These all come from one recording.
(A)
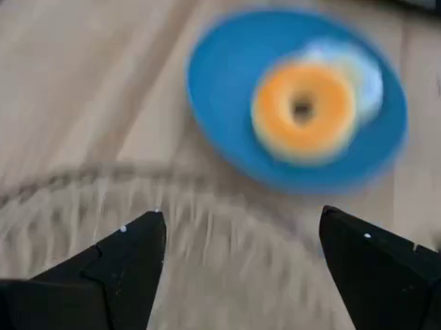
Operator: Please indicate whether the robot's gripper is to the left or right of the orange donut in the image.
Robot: left
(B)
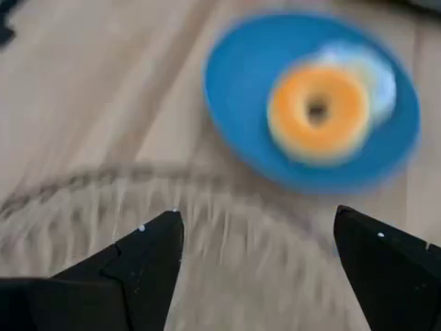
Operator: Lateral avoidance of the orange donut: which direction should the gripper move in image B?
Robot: left
